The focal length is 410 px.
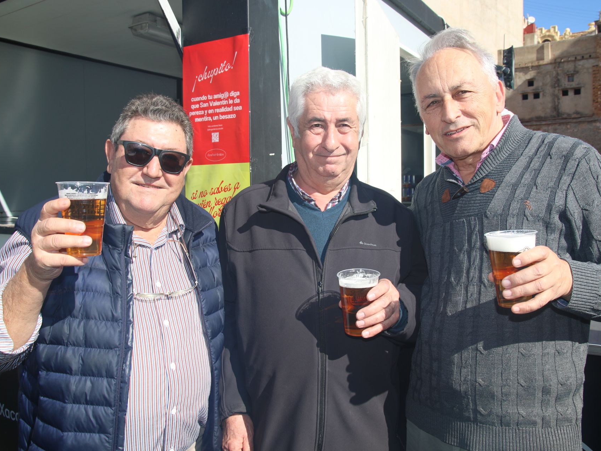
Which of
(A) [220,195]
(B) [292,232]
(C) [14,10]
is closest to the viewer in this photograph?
(B) [292,232]

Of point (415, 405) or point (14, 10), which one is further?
point (14, 10)

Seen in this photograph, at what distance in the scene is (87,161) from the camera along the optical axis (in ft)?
23.7

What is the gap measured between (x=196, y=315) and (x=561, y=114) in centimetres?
2792

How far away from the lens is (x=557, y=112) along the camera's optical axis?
23.8 m

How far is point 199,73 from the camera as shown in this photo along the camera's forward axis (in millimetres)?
3078

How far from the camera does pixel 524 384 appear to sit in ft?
4.40

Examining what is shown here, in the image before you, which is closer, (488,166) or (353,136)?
(488,166)

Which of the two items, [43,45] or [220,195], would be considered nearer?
[220,195]

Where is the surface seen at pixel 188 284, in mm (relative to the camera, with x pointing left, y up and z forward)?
(473, -250, 1750)

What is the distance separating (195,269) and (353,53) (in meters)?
3.22

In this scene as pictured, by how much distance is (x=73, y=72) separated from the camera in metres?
6.79

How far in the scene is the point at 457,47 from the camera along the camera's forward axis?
1574 mm

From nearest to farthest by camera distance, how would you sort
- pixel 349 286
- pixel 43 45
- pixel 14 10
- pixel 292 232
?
1. pixel 349 286
2. pixel 292 232
3. pixel 14 10
4. pixel 43 45

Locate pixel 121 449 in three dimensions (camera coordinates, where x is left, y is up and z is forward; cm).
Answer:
(63, -79, 145)

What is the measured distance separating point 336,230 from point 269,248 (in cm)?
29

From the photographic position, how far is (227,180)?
3.01 m

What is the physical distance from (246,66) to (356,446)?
2434mm

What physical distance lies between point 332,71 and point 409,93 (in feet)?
23.9

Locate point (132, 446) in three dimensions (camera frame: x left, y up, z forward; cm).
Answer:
(61, -81, 151)

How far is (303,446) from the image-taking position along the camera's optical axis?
1513 mm

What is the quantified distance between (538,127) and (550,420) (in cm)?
2718

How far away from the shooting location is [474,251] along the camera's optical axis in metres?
1.47
